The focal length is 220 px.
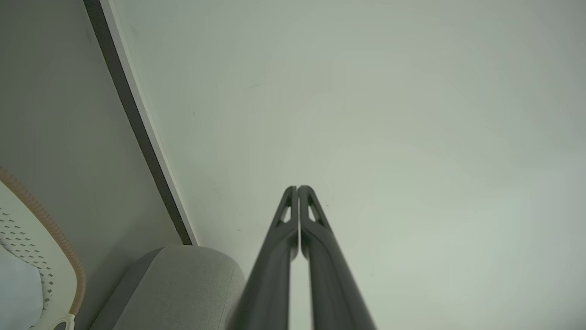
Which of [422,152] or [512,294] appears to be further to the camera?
[512,294]

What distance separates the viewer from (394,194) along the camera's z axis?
765mm

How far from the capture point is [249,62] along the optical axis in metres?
0.552

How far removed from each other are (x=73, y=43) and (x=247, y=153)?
0.475 m

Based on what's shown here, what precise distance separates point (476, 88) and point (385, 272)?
0.808 metres

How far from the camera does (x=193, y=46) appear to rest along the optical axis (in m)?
0.535

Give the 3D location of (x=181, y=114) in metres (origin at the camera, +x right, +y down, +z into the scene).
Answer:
(-0.320, -0.174, 0.633)

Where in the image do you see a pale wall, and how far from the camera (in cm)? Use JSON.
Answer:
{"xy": [389, 114], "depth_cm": 61.2}

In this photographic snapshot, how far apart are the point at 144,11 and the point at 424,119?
0.754 meters

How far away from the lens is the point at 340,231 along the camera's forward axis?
0.877m

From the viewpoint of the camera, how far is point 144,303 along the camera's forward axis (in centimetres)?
52.2

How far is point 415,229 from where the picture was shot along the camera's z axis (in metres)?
0.854

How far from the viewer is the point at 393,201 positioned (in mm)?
783

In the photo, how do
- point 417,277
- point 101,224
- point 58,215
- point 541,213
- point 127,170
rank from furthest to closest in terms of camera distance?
point 417,277 > point 541,213 > point 127,170 > point 101,224 > point 58,215

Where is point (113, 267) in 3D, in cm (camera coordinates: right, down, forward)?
(-49.7, 25.4, 59.3)

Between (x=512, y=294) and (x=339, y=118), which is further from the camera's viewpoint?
(x=512, y=294)

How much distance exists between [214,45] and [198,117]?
7.78 inches

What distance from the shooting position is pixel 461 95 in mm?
572
